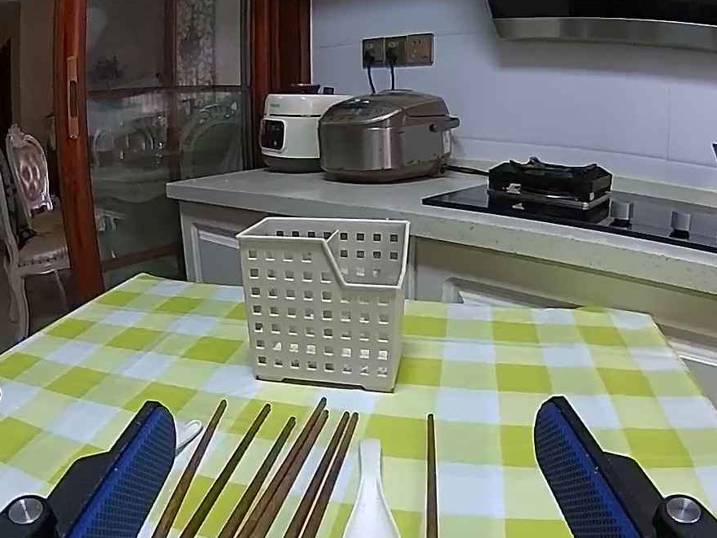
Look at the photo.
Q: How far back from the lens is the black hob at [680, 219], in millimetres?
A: 644mm
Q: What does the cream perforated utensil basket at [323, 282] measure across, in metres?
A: 0.148m
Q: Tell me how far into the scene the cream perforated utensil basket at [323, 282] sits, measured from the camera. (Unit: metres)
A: 0.440m
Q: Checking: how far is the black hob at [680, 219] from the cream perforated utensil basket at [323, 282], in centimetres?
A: 56.4cm
